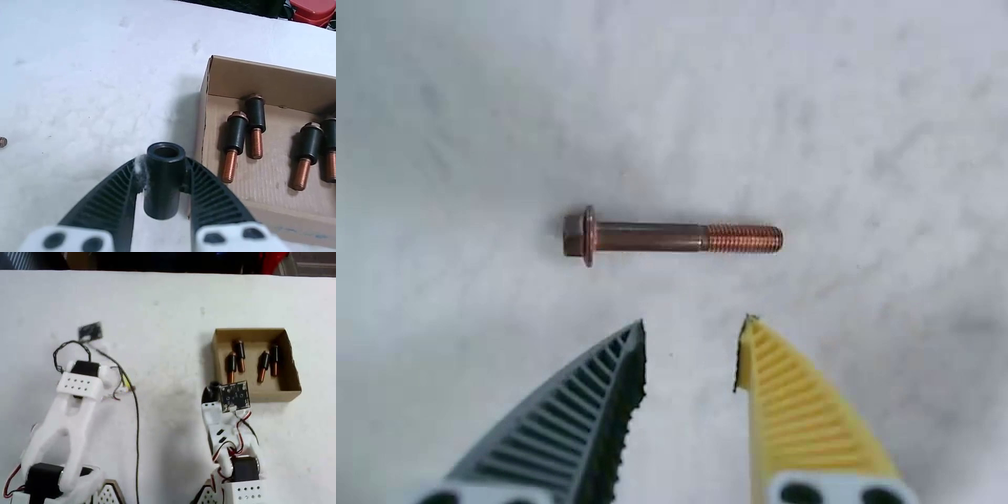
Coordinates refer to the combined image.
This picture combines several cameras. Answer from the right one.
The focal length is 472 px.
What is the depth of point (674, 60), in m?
0.168
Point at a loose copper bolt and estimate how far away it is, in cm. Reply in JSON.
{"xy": [672, 236], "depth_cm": 17.2}
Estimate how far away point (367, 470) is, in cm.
17.9
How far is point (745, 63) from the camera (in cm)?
17.1
